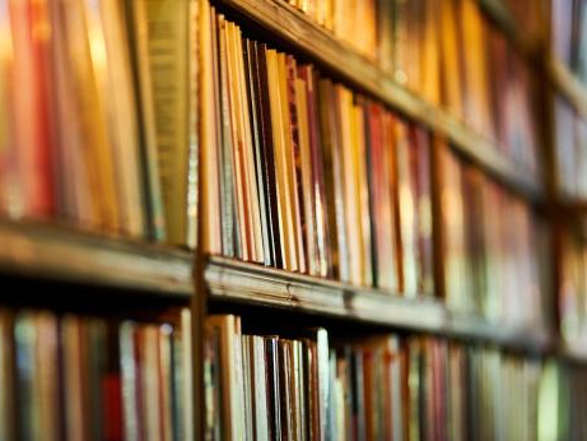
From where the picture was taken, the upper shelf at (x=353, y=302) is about 302 centimeters away.
